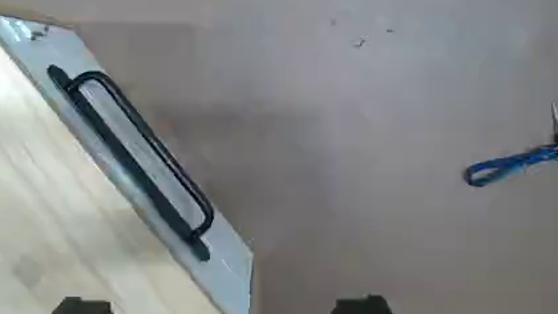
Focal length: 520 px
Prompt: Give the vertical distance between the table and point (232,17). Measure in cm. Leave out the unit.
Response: 0.0

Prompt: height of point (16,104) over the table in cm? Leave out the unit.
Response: 20.5

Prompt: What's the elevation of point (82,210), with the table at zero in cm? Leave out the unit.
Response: 20.6

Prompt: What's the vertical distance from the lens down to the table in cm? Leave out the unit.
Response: 57.3

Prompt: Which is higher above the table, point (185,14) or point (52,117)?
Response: point (52,117)

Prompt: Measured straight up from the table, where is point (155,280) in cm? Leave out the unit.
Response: 20.8

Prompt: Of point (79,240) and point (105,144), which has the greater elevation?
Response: point (79,240)

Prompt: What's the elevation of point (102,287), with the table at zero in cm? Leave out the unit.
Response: 20.7

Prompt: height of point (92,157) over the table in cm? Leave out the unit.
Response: 20.3

